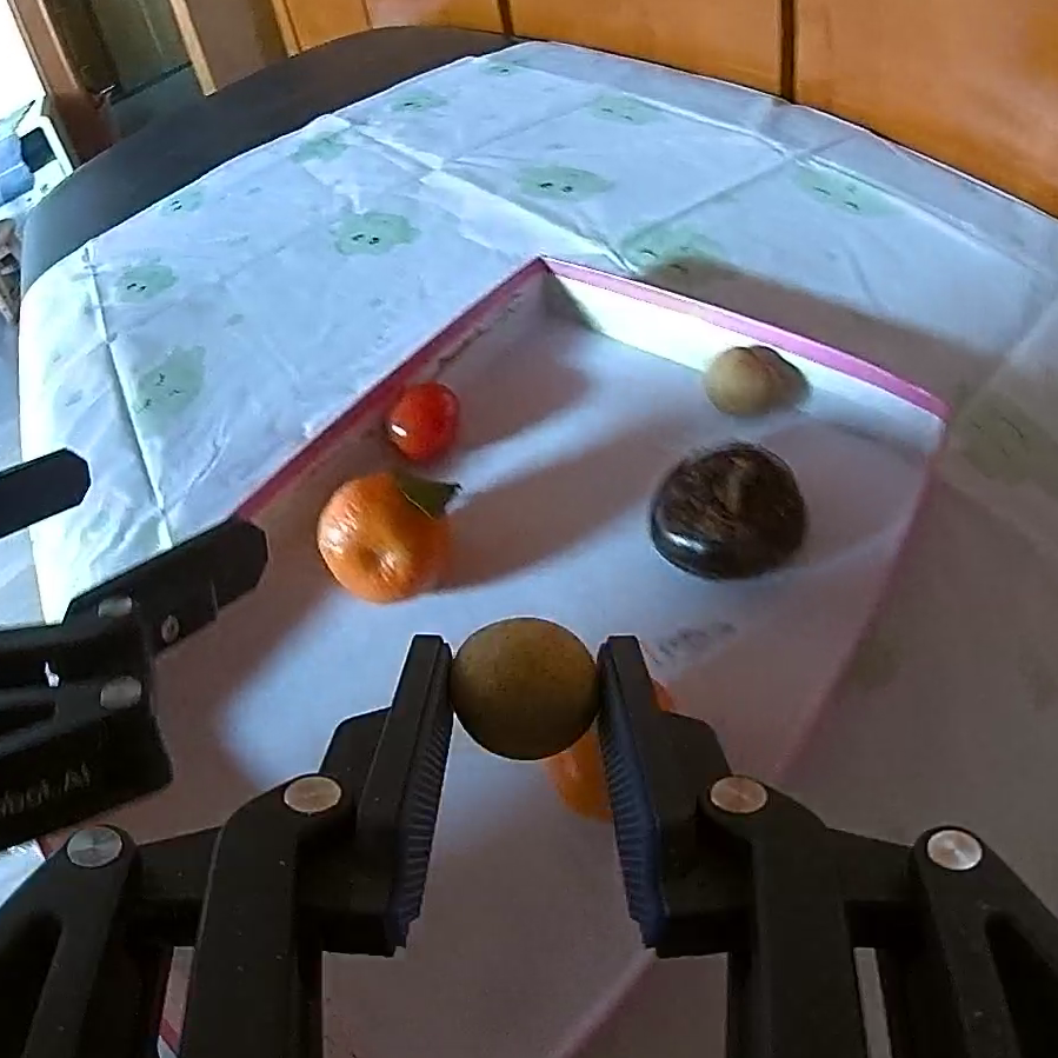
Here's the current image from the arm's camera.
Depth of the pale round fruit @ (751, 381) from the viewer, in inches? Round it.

Maybe 10 inches.

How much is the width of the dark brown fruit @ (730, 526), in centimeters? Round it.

5 centimeters wide.

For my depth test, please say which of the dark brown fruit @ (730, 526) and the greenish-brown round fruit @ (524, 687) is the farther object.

The dark brown fruit is further.

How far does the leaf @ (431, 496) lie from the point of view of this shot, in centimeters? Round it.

The depth is 21 centimeters.

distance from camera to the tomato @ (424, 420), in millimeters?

Close to 262 millimeters.

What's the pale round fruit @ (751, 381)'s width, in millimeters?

It measures about 27 millimeters.

